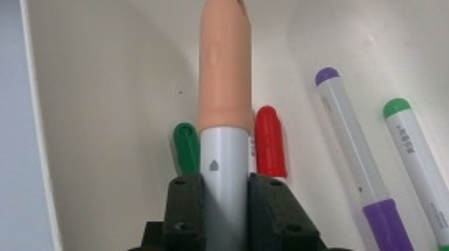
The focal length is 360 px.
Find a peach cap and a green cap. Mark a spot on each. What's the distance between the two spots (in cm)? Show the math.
Peach cap: pixel (227, 63), depth ≈ 9.8 cm
Green cap: pixel (186, 148), depth ≈ 22.5 cm
Offset across the image ≈ 1.8 cm
Depth offset = 22.5 - 9.8 = 12.7 cm
Total distance = √(offset across the image² + depth offset²) = √(1.8² + 12.7²) = 12.8 cm
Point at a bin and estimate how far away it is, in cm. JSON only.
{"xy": [112, 77], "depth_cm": 17.0}
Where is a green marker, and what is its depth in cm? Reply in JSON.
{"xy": [438, 200], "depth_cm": 19.7}
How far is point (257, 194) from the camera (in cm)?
8.9
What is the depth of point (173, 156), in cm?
22.8
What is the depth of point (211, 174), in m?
0.094
